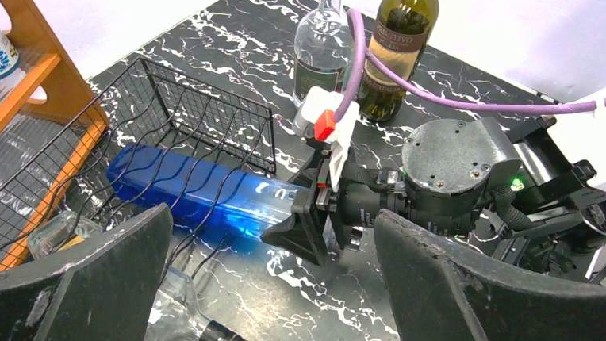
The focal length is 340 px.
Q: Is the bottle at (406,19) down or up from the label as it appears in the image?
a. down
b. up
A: b. up
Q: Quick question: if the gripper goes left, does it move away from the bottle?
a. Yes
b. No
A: a. Yes
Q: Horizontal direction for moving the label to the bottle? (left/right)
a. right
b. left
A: a. right
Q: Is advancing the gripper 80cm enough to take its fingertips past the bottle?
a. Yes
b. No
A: a. Yes
